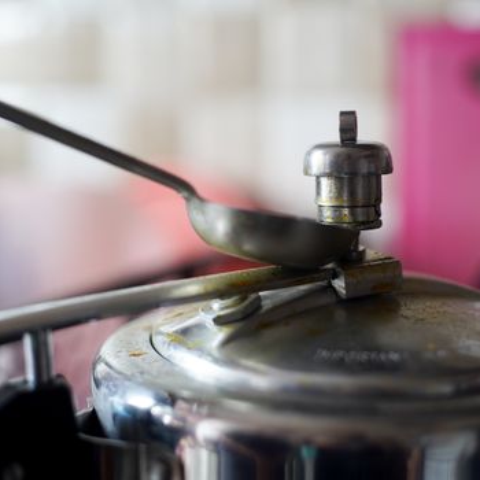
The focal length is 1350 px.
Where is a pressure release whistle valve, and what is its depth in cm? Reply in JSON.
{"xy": [349, 177], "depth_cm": 45.4}
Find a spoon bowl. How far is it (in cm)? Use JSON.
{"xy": [269, 235], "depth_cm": 43.5}
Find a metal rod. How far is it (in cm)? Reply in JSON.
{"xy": [113, 305], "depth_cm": 42.5}
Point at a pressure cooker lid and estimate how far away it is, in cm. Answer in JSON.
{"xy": [358, 343], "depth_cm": 42.2}
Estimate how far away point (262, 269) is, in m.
0.454
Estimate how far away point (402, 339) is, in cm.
42.5
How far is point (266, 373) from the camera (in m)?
0.409
